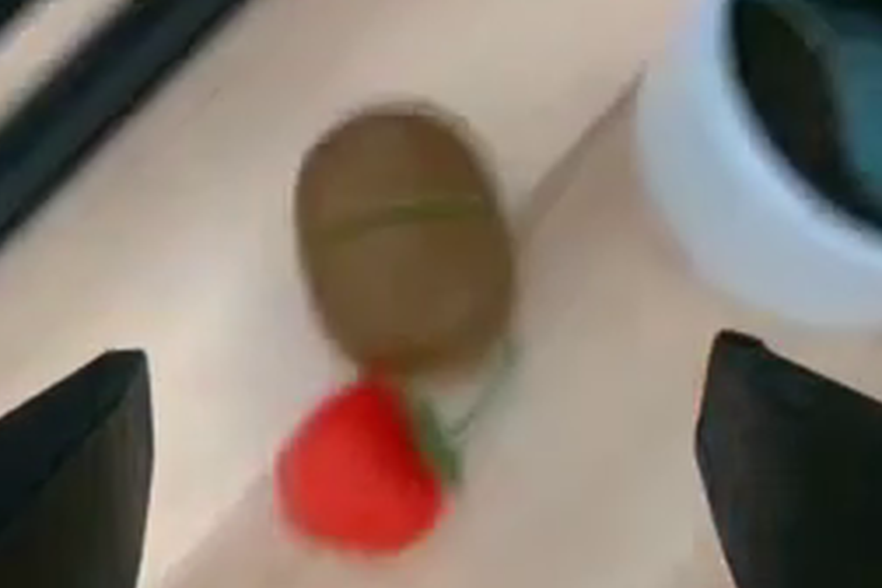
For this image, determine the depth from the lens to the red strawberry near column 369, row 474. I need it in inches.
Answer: Somewhere near 10.1 inches.
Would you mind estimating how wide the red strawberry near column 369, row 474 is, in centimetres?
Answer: It's about 3.6 centimetres across.
